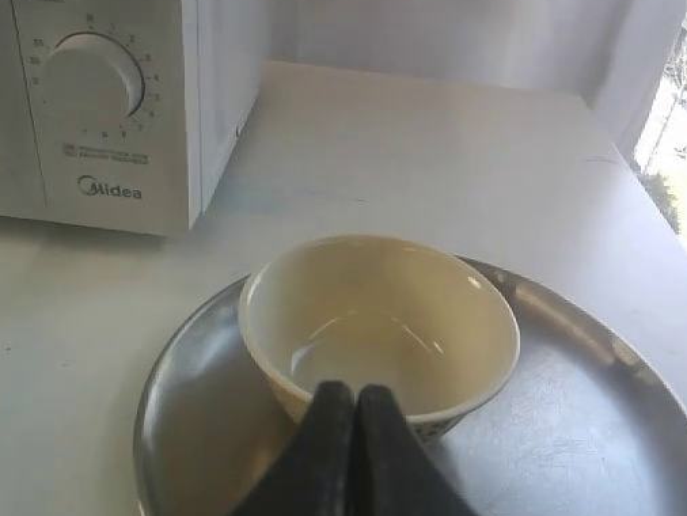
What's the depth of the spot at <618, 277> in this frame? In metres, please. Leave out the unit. 0.464
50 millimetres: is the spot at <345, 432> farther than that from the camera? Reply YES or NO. YES
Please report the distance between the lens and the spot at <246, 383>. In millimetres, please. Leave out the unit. 342
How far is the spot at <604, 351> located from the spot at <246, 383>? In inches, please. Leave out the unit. 8.0
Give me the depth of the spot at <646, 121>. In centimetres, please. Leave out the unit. 79.6
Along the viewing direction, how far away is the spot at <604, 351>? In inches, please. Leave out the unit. 15.0
